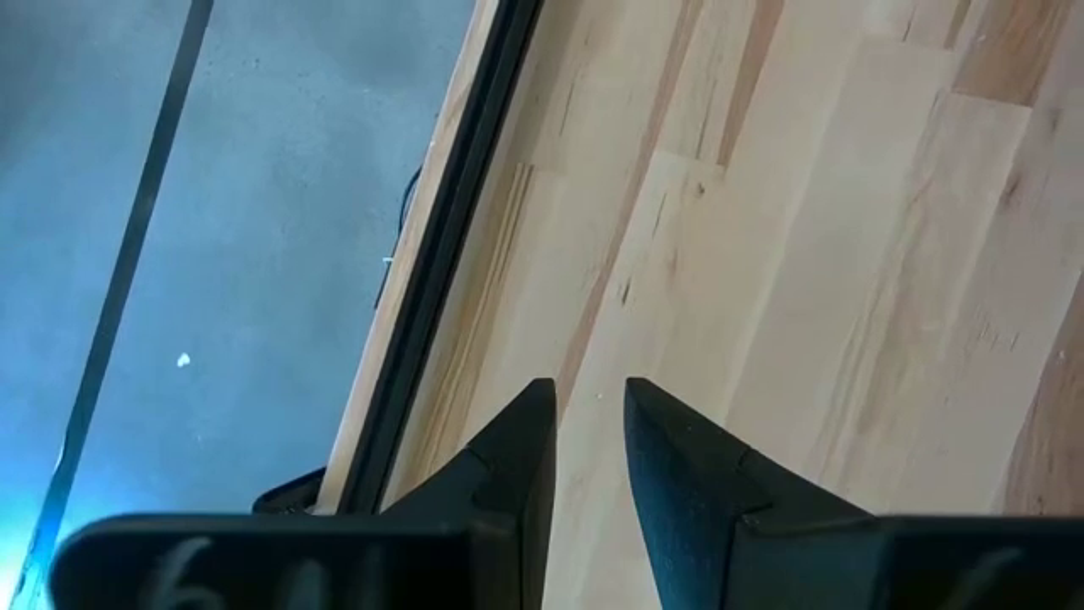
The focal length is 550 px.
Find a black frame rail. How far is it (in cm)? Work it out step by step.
Location: (444, 255)
Edges: (419, 250), (458, 263)
Apparent size = √((458 - 419)² + (263 - 250)²) = 41 px
Physical size ≈ 2.6 cm
Distance = focal length × physical size / apparent size = 550 × 2.6 / 41 = 34.9 cm
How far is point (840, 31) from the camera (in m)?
0.306
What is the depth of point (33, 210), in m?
1.694
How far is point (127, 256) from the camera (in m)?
1.590
